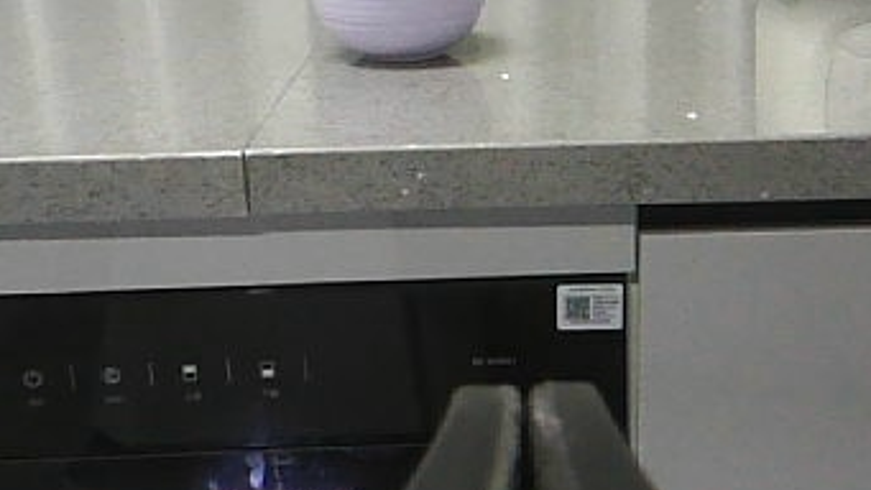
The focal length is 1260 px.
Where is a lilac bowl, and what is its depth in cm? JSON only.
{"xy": [394, 11], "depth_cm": 89.1}
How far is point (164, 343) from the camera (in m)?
0.779
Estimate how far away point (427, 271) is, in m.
0.767
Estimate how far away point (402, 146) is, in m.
0.733
